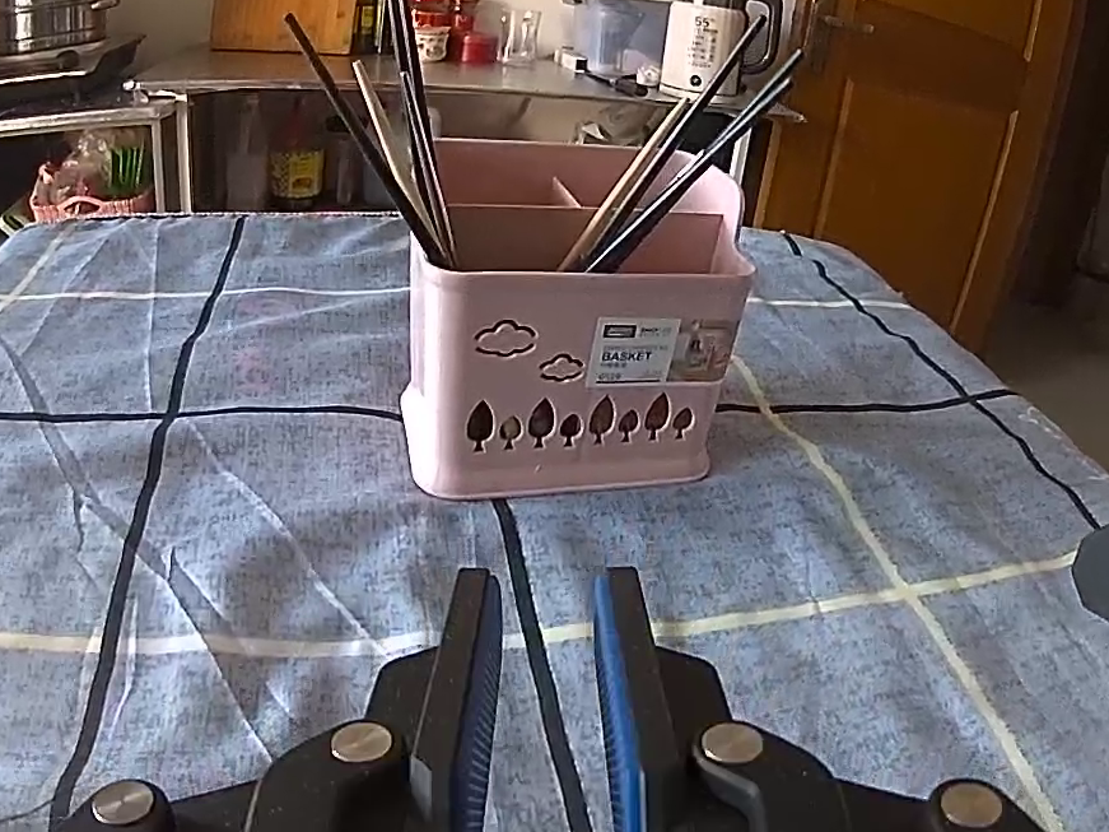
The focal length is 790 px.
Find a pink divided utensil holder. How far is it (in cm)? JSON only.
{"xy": [546, 379], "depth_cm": 33.8}
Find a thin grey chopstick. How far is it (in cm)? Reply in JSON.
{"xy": [638, 229], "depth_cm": 30.3}
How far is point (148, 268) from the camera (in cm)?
52.3
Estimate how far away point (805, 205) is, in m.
1.588
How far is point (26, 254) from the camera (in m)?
0.525
